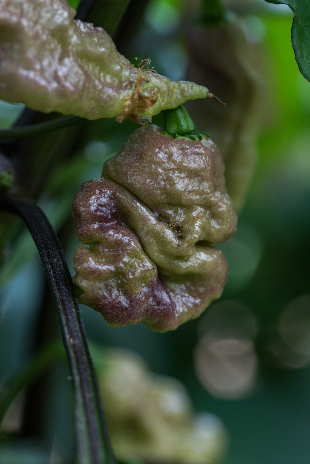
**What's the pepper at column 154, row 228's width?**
roughly 3.5 centimetres

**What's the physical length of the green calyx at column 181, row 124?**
roughly 1.2 centimetres

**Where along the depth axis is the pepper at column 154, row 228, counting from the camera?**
roughly 15.1 centimetres

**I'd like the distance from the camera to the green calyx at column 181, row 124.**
roughly 15.7 centimetres

